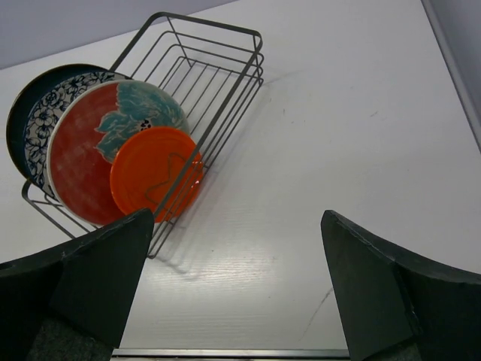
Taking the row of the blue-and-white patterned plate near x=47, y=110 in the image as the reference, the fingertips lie below it.
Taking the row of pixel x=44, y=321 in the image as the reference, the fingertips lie above it.
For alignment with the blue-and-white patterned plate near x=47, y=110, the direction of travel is left.
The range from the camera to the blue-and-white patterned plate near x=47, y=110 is 0.380 meters.
